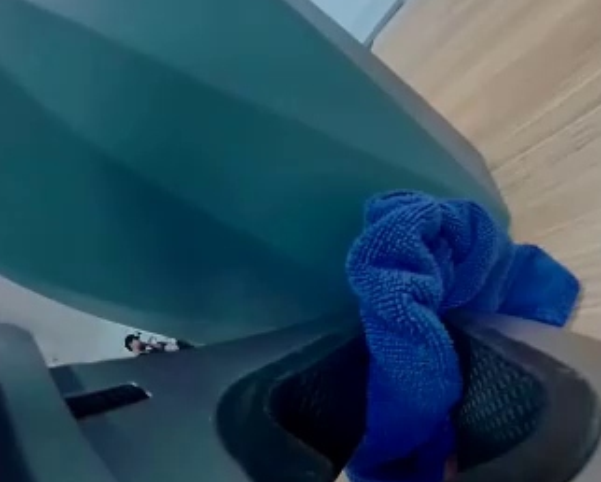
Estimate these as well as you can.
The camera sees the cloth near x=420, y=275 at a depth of 81 mm.
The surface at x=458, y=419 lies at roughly 85 mm from the camera.
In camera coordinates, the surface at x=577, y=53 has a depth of 97 mm.
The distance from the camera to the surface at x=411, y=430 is 85 mm.
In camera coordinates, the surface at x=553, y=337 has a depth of 61 mm.
